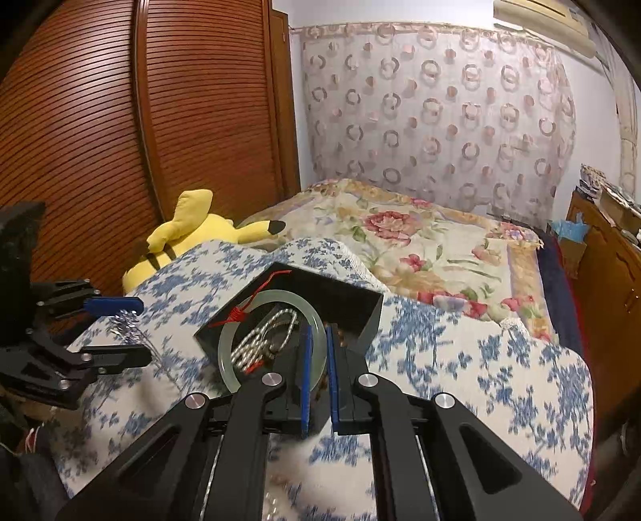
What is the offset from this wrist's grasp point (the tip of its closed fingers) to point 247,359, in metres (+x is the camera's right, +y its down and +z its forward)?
(-0.074, 0.053, 0.102)

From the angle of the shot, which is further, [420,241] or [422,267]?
[420,241]

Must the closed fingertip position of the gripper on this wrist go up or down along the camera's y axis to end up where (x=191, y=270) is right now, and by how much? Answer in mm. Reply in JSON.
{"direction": "up", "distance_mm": 36}

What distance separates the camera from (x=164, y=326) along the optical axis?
0.279 m

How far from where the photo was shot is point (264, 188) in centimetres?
124.8

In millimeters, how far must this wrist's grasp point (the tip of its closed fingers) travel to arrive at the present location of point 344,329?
138

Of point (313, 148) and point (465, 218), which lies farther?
point (313, 148)

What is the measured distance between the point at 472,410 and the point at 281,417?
0.659 feet

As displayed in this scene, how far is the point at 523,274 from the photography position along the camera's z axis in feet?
2.341

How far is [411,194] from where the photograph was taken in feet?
6.261

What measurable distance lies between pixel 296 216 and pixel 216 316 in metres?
0.903

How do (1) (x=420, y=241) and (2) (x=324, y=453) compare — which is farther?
(1) (x=420, y=241)

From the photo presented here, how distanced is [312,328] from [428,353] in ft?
0.548

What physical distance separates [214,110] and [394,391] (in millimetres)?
1133

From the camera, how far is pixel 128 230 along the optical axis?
69.6 cm

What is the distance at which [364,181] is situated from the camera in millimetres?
2060

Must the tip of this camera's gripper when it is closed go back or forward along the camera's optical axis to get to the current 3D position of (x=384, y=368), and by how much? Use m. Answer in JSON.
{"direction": "forward", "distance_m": 0.092}

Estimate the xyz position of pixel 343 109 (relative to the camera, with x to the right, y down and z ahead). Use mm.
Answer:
(202, -1361, 1758)

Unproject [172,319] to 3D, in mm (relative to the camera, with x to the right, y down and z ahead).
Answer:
(-201, 67, 290)

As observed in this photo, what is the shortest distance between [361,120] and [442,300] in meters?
1.736

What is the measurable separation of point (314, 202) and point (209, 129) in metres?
0.624

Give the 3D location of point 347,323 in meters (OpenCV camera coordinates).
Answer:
(0.029, 0.056, 0.257)

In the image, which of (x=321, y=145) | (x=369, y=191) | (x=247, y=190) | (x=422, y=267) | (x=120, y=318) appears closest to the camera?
(x=120, y=318)

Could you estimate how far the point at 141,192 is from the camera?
2.297 ft

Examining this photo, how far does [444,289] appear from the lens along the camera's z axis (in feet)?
2.248

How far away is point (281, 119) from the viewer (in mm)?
1166

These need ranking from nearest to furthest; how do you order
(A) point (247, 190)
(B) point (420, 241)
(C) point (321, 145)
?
(B) point (420, 241) → (A) point (247, 190) → (C) point (321, 145)
